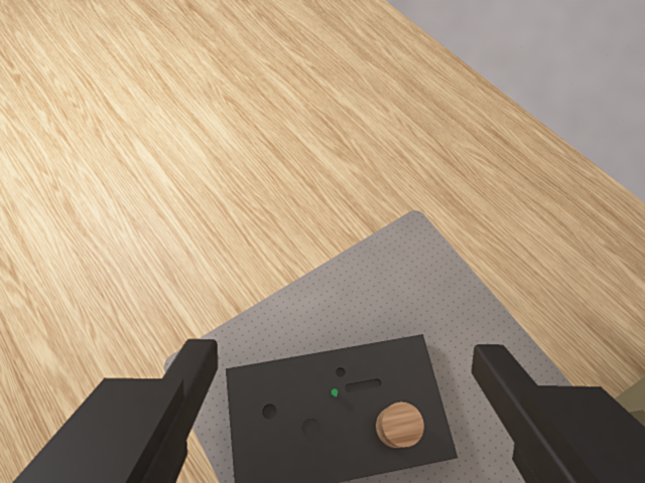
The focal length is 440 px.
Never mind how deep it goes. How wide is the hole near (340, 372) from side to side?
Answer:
about 1.0 cm
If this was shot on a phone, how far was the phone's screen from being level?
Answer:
about 26°
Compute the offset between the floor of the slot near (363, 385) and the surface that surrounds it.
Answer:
about 0.5 cm
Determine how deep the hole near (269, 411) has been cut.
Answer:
about 0.7 cm
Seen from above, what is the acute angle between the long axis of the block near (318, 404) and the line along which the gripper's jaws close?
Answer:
about 11°
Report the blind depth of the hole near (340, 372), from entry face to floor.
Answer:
about 0.6 cm
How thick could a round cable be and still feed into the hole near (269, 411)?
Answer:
about 1.5 cm
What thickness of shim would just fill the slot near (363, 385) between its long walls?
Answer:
about 0.9 cm
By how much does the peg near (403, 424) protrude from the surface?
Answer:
about 4.4 cm
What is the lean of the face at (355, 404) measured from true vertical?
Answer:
about 90°
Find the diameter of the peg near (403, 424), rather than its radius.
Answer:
about 3.8 cm
